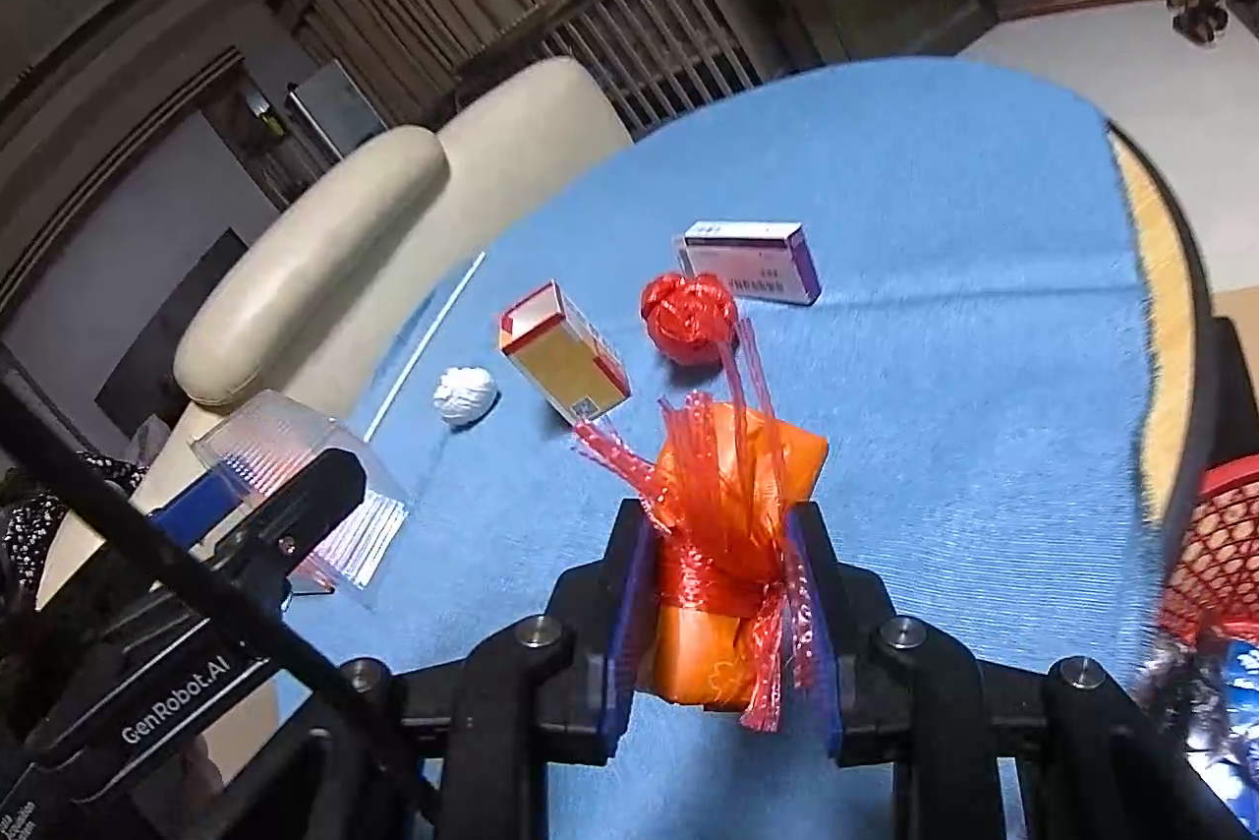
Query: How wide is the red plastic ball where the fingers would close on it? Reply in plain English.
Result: To grasp the red plastic ball, the gripper must open about 55 mm.
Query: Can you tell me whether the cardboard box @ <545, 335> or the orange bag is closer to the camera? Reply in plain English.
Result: Between the cardboard box @ <545, 335> and the orange bag, the one that comes first in depth is the orange bag.
